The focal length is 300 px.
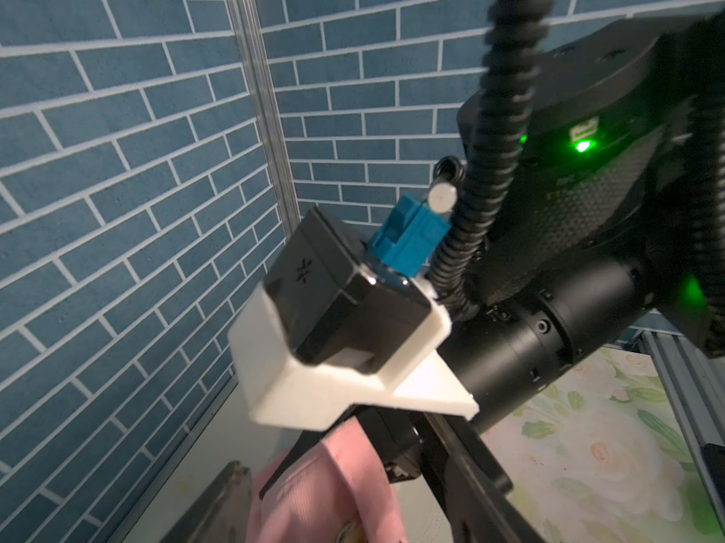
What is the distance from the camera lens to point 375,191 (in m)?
0.636

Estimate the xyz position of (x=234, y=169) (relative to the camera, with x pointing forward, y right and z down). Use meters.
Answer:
(0.560, -0.238, -0.174)

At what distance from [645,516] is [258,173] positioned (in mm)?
777

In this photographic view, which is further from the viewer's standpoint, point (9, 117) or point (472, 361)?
point (9, 117)

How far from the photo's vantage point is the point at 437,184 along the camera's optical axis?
0.074 m

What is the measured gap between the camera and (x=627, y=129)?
0.087 metres

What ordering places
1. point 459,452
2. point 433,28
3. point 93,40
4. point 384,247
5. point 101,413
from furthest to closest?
1. point 433,28
2. point 101,413
3. point 93,40
4. point 459,452
5. point 384,247

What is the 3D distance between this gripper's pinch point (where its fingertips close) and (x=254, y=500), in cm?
6.1

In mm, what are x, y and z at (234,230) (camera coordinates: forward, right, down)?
(579, -247, -72)

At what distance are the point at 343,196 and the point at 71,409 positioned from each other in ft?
1.785

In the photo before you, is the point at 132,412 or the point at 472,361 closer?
the point at 472,361

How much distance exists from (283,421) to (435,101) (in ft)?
1.797

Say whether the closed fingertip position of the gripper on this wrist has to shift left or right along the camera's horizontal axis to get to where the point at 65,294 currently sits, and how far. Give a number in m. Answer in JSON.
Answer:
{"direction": "left", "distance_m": 0.336}

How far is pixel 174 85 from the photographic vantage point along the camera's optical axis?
17.21 inches

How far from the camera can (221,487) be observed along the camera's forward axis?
2.89 inches

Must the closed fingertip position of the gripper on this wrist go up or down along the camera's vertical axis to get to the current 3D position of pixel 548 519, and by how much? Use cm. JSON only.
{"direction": "down", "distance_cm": 23.6}

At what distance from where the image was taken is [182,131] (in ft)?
1.494

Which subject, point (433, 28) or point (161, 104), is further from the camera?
point (433, 28)

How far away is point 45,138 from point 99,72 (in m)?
0.098

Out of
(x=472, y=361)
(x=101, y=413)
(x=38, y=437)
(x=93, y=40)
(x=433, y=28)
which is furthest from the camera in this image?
(x=433, y=28)

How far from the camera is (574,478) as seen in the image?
1.351 feet

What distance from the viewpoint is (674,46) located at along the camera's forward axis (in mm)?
88

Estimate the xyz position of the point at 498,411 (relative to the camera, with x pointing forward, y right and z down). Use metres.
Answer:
(0.134, 0.060, 0.058)

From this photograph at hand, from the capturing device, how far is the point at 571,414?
480 mm

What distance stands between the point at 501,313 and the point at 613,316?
0.046 metres

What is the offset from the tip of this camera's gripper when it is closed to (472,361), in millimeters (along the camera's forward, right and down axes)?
(39, 52, -20)

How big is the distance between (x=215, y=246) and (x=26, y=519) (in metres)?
0.395
